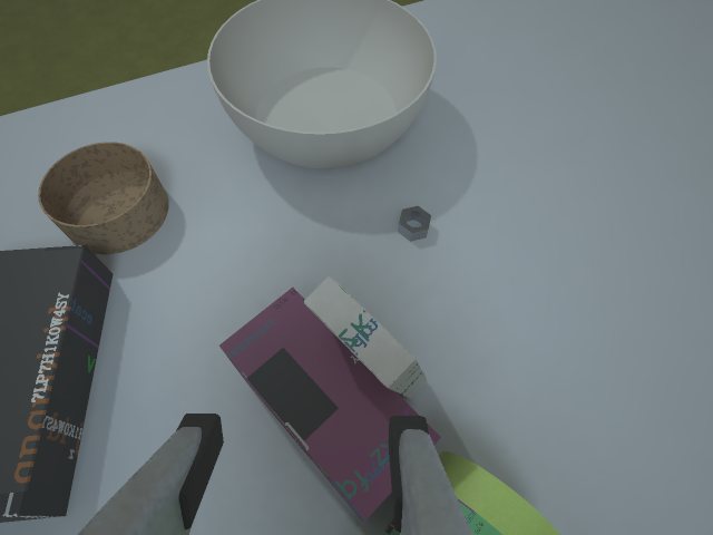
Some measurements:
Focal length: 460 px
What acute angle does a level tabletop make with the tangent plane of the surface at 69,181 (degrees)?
90
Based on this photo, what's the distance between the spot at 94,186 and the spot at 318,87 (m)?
0.179
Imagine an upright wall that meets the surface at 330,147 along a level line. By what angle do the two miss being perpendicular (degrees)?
81
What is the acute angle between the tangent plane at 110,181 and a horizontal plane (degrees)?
0
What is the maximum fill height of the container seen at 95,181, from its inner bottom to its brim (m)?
0.027
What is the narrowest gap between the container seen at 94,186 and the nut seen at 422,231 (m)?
0.154
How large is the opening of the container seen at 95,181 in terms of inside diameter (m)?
0.064
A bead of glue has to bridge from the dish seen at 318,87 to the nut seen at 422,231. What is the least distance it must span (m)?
0.042
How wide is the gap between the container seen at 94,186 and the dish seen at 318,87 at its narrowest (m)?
0.058
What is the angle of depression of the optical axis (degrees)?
61
